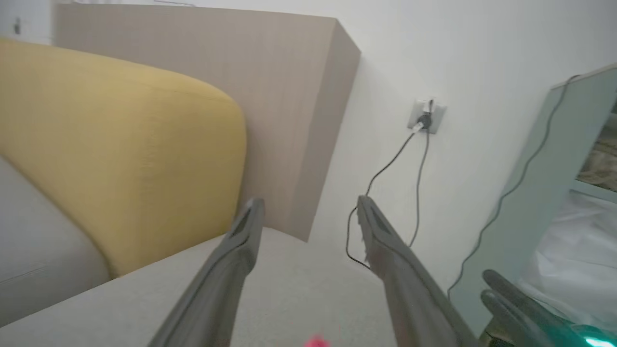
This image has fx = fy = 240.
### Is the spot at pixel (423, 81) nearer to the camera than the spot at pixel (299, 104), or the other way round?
Should be the spot at pixel (299, 104).

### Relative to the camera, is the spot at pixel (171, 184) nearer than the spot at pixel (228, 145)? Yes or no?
Yes

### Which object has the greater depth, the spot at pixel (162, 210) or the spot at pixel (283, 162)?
I'd go with the spot at pixel (283, 162).

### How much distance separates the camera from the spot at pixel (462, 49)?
It's 65.3 cm away.

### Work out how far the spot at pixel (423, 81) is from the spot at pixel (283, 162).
Straight line: 48.9 cm.

